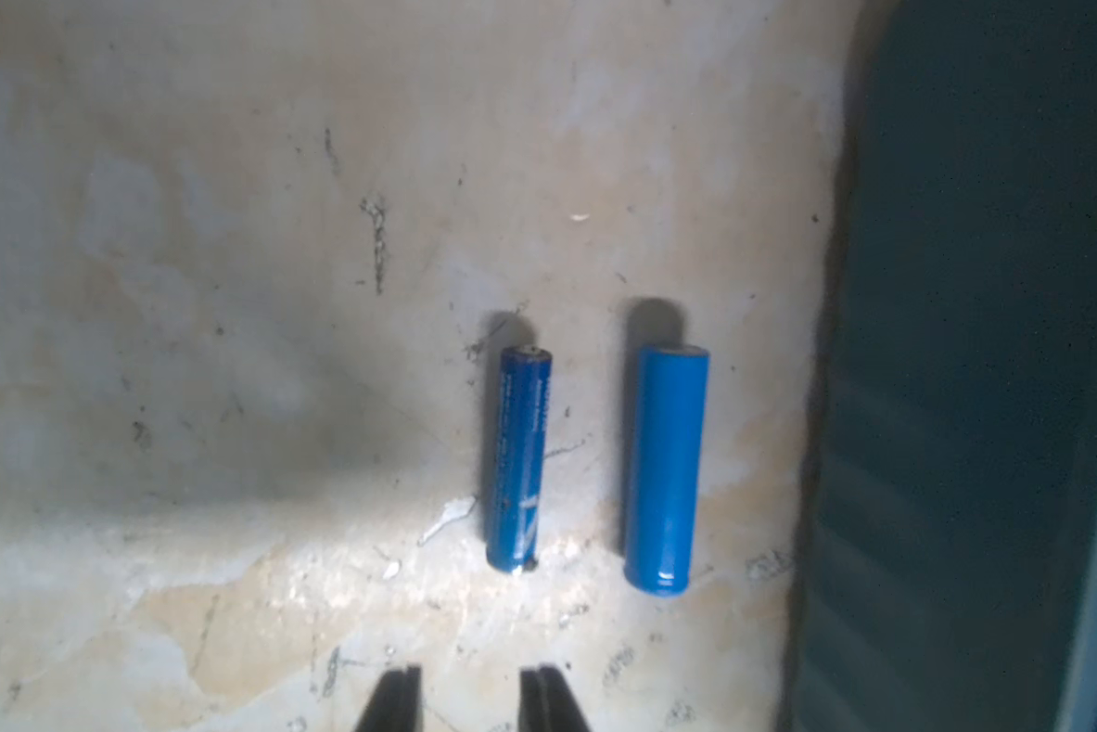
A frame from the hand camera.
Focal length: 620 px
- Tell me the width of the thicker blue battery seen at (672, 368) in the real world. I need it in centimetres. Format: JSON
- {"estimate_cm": 1.3}
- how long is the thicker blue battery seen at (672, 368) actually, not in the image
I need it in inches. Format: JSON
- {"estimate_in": 1.9}
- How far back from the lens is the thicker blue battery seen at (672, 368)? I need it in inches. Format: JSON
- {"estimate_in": 4.8}
